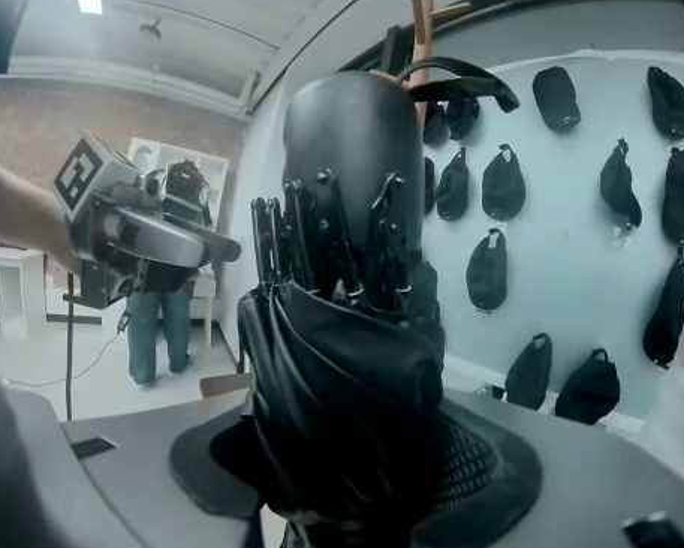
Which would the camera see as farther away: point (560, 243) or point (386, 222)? Point (560, 243)
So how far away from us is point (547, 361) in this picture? 0.491m
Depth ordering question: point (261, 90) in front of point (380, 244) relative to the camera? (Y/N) N
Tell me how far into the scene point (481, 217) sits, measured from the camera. 0.728m
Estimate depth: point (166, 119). 1.855m
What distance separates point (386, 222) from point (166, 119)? 3.119m
